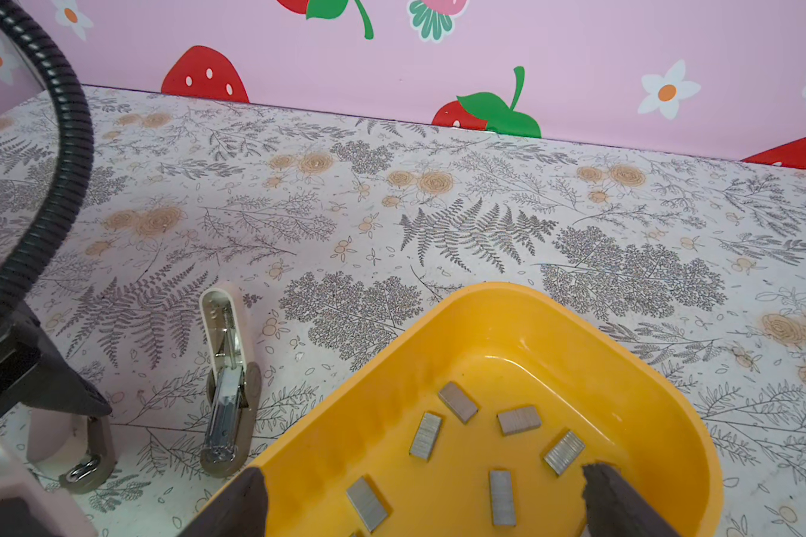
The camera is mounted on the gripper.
What is the two-direction offset between the gripper axis and the staples seen at (502, 495)? 4.6 centimeters to the right and 13.3 centimeters down in the gripper frame.
how far forward must the claw go to be level with the yellow tray seen at (655, 408) Roughly 10.0 centimeters.
how far forward along the gripper's pointing direction is the staples seen at (502, 495) relative to the finger tips 9.0 centimeters or so.
Give the lateral move that would center the gripper on the yellow tray seen at (655, 408). 12.8 centimeters to the right or so.
